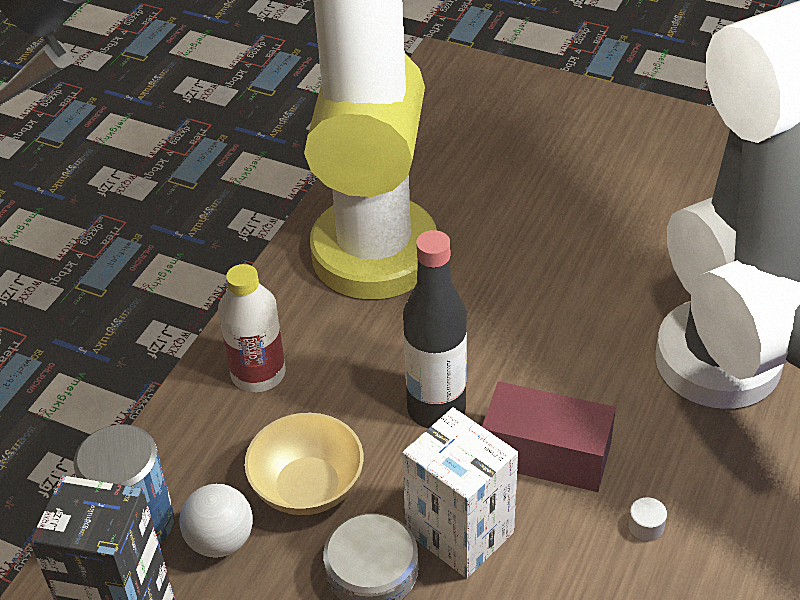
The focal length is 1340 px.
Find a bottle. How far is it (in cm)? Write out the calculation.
Pixel: (434, 336)
Opposite edges: (404, 329), (466, 329)
Span in pixels = 466 − 404 = 62 px
Physical span ≈ 5.8 cm
Depth = focal length × physical span ÷ span in pixels = 1340 × 5.8 ÷ 62 = 125.4 cm
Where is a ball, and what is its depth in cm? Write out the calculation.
Pixel: (216, 520)
Opposite edges: (180, 520), (252, 520)
Span in pixels = 252 − 180 = 72 px
Physical span ≈ 6.5 cm
Depth = focal length × physical span ÷ span in pixels = 1340 × 6.5 ÷ 72 = 121.0 cm
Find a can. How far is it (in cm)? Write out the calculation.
Pixel: (371, 558)
Opposite edges: (324, 556), (417, 556)
Span in pixels = 417 − 324 = 93 px
Physical span ≈ 8.3 cm
Depth = focal length × physical span ÷ span in pixels = 1340 × 8.3 ÷ 93 = 119.6 cm
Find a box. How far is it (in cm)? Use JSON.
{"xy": [460, 491], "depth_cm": 113.2}
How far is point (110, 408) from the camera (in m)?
2.417
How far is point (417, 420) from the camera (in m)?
1.339
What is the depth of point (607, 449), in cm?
128.1
